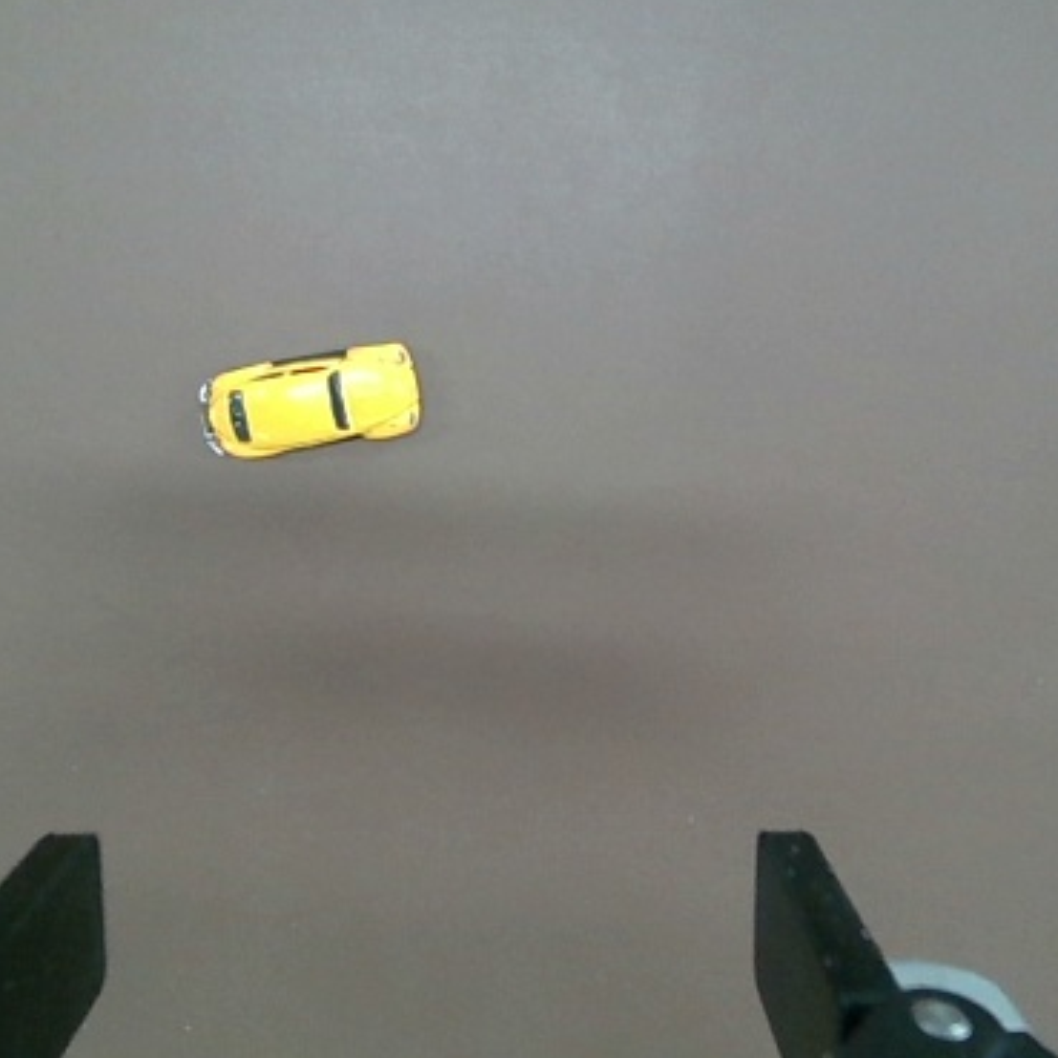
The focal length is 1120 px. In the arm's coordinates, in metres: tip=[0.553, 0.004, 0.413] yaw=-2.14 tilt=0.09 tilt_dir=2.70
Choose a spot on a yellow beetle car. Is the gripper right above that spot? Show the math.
Yellow beetle car: pixel (311, 397)
Spot straight below the gripper: (473, 410)
Error right in the image ≈ -0.077 m
Error up in the image ≈ 0.013 m
Image right, in the arm's axes = (cos(yaw), sin(yaw)) = (cos(-2.14), sin(-2.14)) = (-0.539, -0.842)
Image up, in the arm's axes = (-sin(yaw), cos(yaw)) = (0.842, -0.539)
Move = error right × image right + error up × image up = -0.077 × (-0.539, -0.842) + 0.013 × (0.842, -0.539) = (0.052, 0.058) m
New position = tip + move = (0.553, 0.004) + (0.052, 0.058) = (0.605, 0.062) m
Length of the move = √(0.052² + 0.058²) = 0.078 m
Lined up (within 0.02 m)? 0.078 ≥ 0.02, so no
